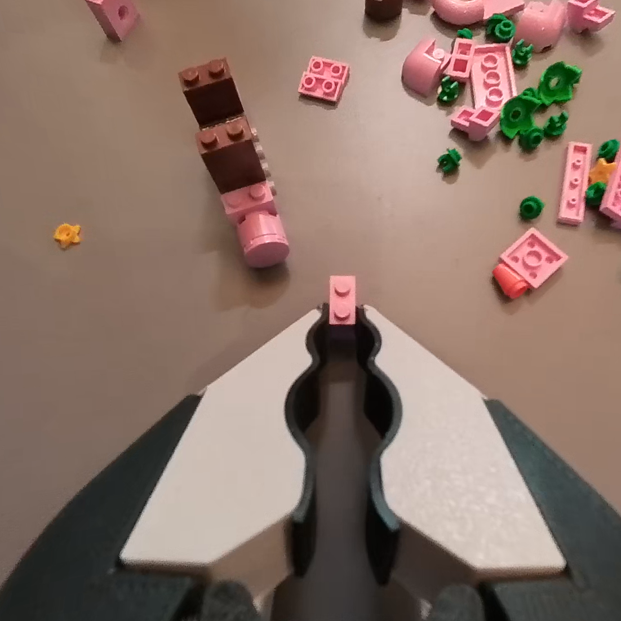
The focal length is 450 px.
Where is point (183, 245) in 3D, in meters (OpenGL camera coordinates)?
(-0.045, 0.023, -0.175)

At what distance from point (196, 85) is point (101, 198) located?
65 millimetres

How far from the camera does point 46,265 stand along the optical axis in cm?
18.0

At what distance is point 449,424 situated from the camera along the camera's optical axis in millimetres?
84

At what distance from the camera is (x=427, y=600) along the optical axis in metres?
0.069

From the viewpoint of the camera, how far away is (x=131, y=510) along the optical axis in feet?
0.232

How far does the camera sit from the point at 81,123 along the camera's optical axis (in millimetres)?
201

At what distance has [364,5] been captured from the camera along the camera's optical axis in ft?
0.669

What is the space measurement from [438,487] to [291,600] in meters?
0.084

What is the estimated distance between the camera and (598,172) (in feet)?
0.513

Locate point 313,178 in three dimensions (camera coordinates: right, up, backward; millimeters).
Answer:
(2, 49, -178)

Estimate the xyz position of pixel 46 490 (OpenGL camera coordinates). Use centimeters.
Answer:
(-8.5, -5.9, -15.0)

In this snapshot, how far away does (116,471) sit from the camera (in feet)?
0.257

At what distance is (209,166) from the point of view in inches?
5.69
